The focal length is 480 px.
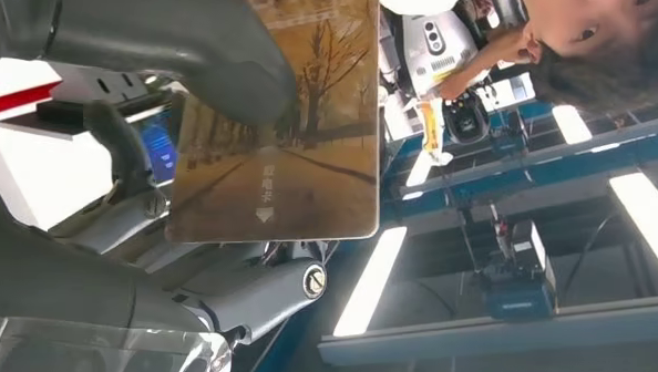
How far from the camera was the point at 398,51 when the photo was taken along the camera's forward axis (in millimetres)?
2174

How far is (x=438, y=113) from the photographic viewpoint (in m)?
2.320

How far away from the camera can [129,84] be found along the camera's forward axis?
4.845 ft

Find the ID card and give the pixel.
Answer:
(326, 157)

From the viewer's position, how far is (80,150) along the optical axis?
3.890m
